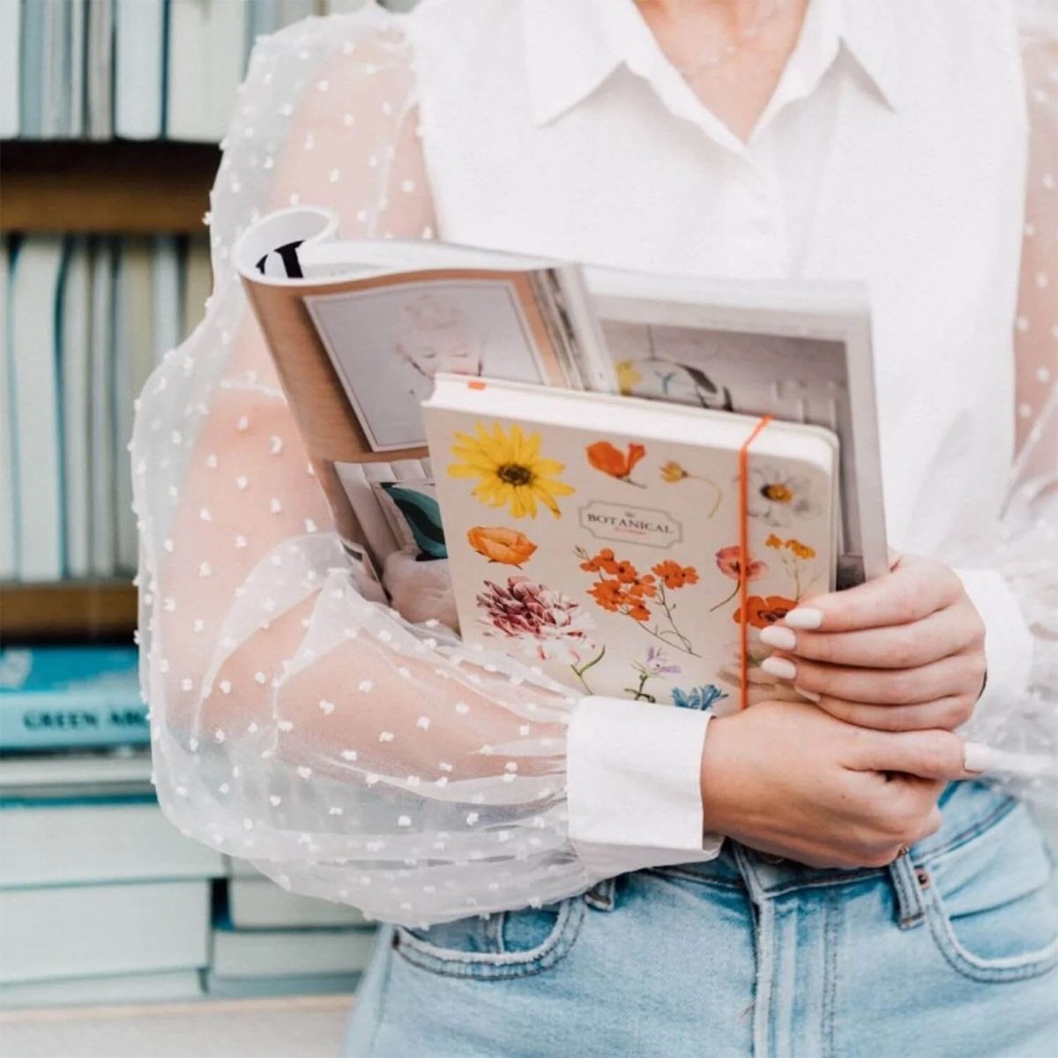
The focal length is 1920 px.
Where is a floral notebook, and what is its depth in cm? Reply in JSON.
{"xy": [626, 534], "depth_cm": 73.3}
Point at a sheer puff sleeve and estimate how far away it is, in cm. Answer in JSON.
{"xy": [284, 596], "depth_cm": 83.3}
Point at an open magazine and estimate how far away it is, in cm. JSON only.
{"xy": [552, 339], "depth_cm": 69.8}
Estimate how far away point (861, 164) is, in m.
0.875
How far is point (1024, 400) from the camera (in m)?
0.922
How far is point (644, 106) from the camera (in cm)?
87.7
